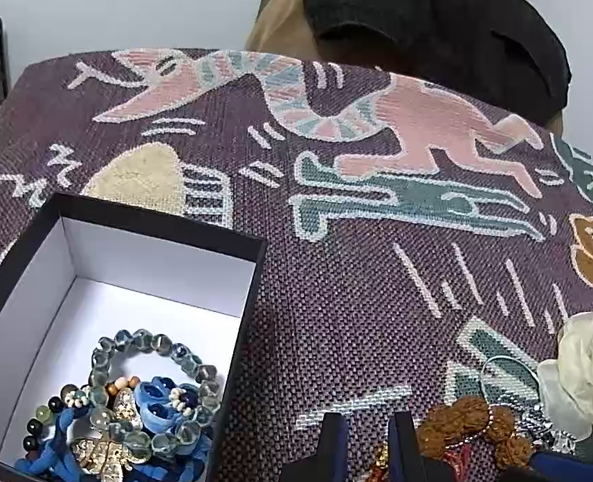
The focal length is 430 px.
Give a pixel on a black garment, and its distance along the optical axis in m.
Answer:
(430,7), 0.547 m

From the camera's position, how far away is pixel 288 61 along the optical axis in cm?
38.5

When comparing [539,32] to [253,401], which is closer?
[253,401]

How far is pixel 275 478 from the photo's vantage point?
16.1 cm

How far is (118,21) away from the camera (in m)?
1.37

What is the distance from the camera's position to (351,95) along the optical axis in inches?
15.50

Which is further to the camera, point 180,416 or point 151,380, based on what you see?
point 151,380

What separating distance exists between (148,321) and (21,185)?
15.0 cm

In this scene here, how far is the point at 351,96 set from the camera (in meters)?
0.39

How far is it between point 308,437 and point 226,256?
8.9 cm

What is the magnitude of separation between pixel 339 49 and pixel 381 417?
1.660 feet

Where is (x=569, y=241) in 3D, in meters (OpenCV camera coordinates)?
(0.256, -0.009, 0.345)

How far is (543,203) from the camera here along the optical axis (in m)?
0.38

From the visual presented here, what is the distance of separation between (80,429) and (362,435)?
0.423ft

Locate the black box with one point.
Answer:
(153,222)

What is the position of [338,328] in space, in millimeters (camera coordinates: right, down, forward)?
(22, 46, 224)

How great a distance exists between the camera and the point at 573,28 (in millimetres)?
1052

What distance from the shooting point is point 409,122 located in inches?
15.74

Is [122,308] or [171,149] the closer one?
[122,308]
